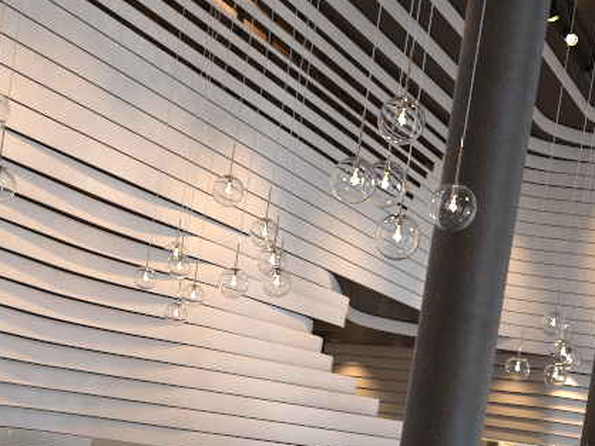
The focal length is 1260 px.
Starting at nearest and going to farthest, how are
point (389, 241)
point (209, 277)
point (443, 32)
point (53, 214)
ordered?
point (389, 241), point (53, 214), point (209, 277), point (443, 32)

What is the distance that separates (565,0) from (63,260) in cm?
698

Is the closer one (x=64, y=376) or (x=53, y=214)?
(x=53, y=214)

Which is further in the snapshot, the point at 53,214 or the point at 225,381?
the point at 225,381

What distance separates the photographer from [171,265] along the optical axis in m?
8.97

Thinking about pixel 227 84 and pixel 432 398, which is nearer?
pixel 432 398

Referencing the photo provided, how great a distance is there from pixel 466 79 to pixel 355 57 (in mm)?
7536

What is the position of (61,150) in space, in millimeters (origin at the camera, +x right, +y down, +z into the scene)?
(-1612, -486, 8785)

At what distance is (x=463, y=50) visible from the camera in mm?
6123

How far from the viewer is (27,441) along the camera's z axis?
10.0 meters

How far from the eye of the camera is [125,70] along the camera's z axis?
31.1ft

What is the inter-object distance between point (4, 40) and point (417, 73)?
7.30m

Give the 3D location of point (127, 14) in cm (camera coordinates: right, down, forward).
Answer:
(-123, -146, 946)

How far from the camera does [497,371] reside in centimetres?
1884

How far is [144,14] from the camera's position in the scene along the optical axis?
992cm

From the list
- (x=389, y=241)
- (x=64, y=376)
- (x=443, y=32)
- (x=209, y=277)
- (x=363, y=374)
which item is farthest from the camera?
(x=363, y=374)

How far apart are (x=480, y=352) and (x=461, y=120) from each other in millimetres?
1068

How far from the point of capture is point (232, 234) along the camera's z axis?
11227 mm

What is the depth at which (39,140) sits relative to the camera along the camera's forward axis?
855cm

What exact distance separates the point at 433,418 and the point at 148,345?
5.10 m

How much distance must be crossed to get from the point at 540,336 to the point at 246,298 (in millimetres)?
7438

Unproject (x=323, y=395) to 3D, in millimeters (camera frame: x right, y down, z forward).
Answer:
(251, 1589, 11671)

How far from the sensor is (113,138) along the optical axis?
9.36 metres
